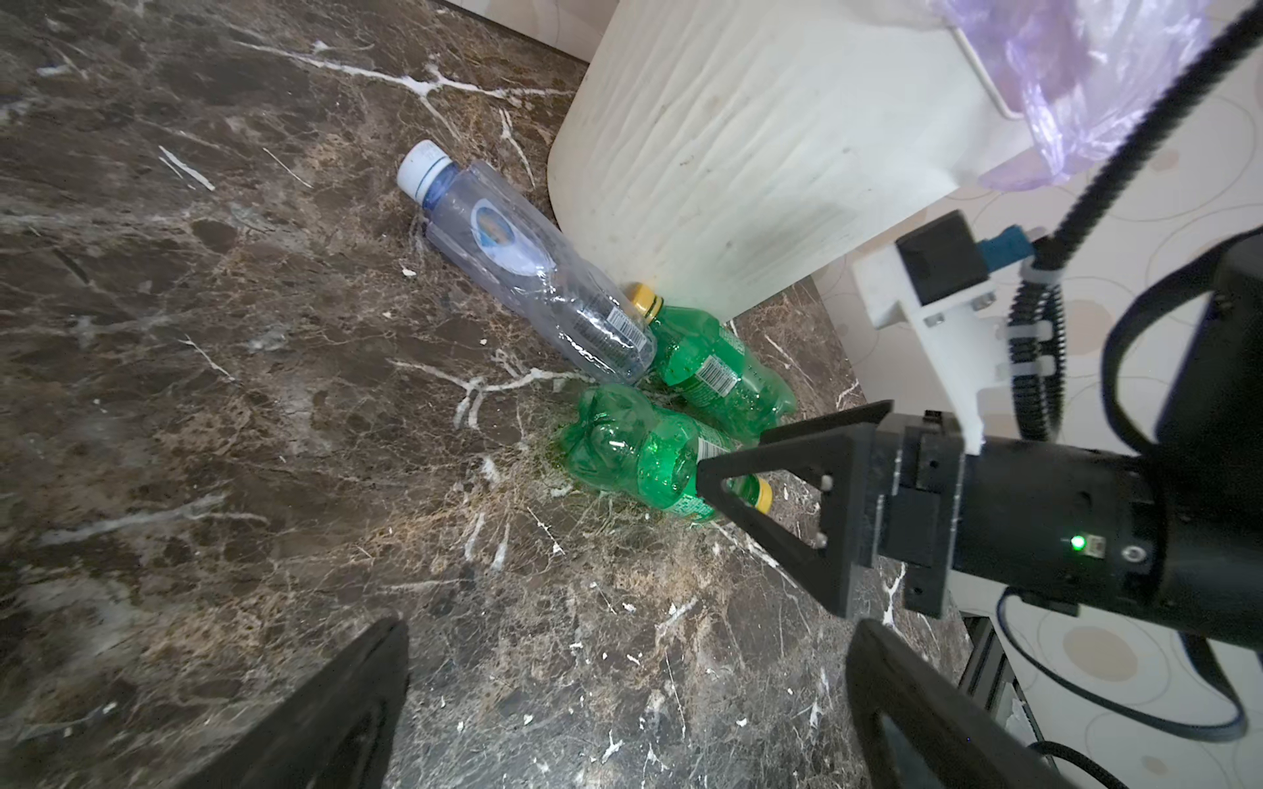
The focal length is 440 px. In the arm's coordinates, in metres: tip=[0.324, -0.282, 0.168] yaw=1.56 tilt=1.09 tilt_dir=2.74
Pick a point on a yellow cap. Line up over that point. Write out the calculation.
Yellow cap: pixel (646, 302)
Where the gripper would land: (421, 650)
Error right in the picture ≈ 0.101 m
Error up in the picture ≈ 0.206 m
Picture right, in the arm's axes = (cos(yaw), sin(yaw)) = (cos(1.56), sin(1.56)) = (0.011, 1.000)
Picture up, in the arm's axes = (-sin(yaw), cos(yaw)) = (-1.000, 0.011)
Move = error right · picture right + error up · picture up = 0.101 · (0.011, 1.000) + 0.206 · (-1.000, 0.011) = (-0.205, 0.103) m
Goal = tip + move = (0.324, -0.282) + (-0.205, 0.103) = (0.119, -0.179) m
Distance to move = √((-0.205)² + 0.103²) = 0.229 m
Lined up before the move (within 0.02 m)? 0.229 ≥ 0.02, so no
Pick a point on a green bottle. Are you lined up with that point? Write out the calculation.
Green bottle: pixel (633, 448)
Where the gripper would land: (421, 650)
Error right in the picture ≈ 0.088 m
Error up in the picture ≈ 0.098 m
Picture right, in the arm's axes = (cos(yaw), sin(yaw)) = (cos(1.56), sin(1.56)) = (0.011, 1.000)
Picture up, in the arm's axes = (-sin(yaw), cos(yaw)) = (-1.000, 0.011)
Move = error right · picture right + error up · picture up = 0.088 · (0.011, 1.000) + 0.098 · (-1.000, 0.011) = (-0.097, 0.089) m
Goal = tip + move = (0.324, -0.282) + (-0.097, 0.089) = (0.227, -0.193) m
Distance to move = √((-0.097)² + 0.089²) = 0.132 m
Lined up (within 0.02 m)? 0.132 ≥ 0.02, so no
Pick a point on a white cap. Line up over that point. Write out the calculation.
White cap: pixel (427, 160)
Where the gripper would land: (421, 650)
Error right in the picture ≈ -0.055 m
Error up in the picture ≈ 0.230 m
Picture right, in the arm's axes = (cos(yaw), sin(yaw)) = (cos(1.56), sin(1.56)) = (0.011, 1.000)
Picture up, in the arm's axes = (-sin(yaw), cos(yaw)) = (-1.000, 0.011)
Move = error right · picture right + error up · picture up = -0.055 · (0.011, 1.000) + 0.230 · (-1.000, 0.011) = (-0.231, -0.052) m
Goal = tip + move = (0.324, -0.282) + (-0.231, -0.052) = (0.093, -0.334) m
Distance to move = √((-0.231)² + (-0.052)²) = 0.237 m
Lined up before the move (within 0.02 m)? 0.237 ≥ 0.02, so no
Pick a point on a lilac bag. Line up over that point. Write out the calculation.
Lilac bag: pixel (1081, 61)
Where the gripper would land: (421, 650)
Error right in the picture ≈ 0.140 m
Error up in the picture ≈ 0.192 m
Picture right, in the arm's axes = (cos(yaw), sin(yaw)) = (cos(1.56), sin(1.56)) = (0.011, 1.000)
Picture up, in the arm's axes = (-sin(yaw), cos(yaw)) = (-1.000, 0.011)
Move = error right · picture right + error up · picture up = 0.140 · (0.011, 1.000) + 0.192 · (-1.000, 0.011) = (-0.190, 0.142) m
Goal = tip + move = (0.324, -0.282) + (-0.190, 0.142) = (0.134, -0.140) m
Distance to move = √((-0.190)² + 0.142²) = 0.237 m
Lined up before the move (within 0.02 m)? 0.237 ≥ 0.02, so no
